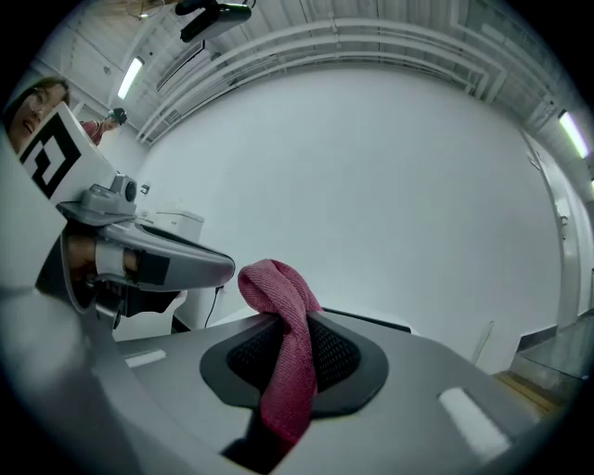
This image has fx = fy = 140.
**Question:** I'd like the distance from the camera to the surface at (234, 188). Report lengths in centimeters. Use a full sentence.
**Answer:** In this image, the depth of the surface at (234, 188) is roughly 69.3 centimeters.

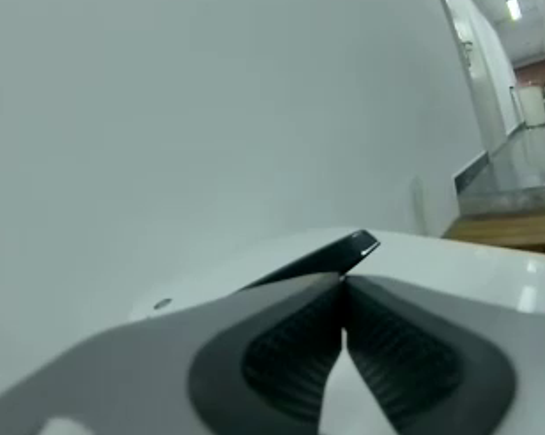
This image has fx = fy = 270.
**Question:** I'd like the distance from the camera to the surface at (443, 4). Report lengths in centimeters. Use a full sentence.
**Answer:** In this image, the depth of the surface at (443, 4) is roughly 127.7 centimeters.

